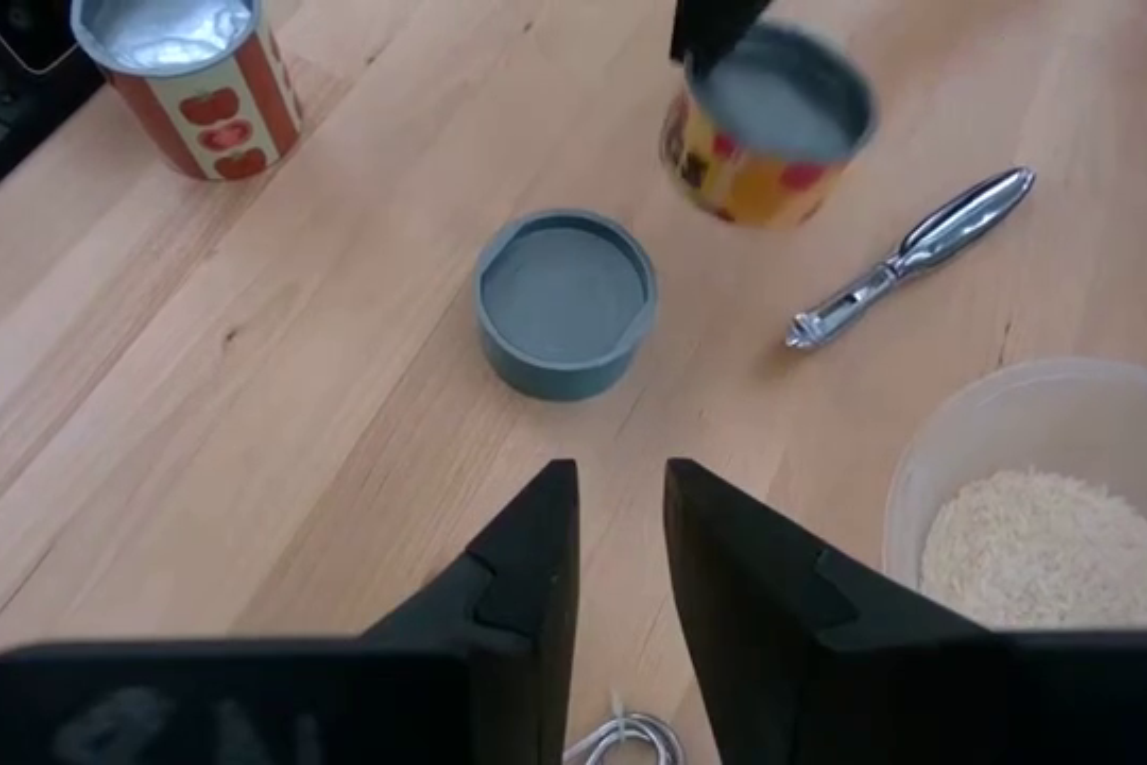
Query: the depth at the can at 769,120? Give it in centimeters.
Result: 21.8
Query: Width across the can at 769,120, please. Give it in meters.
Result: 0.058
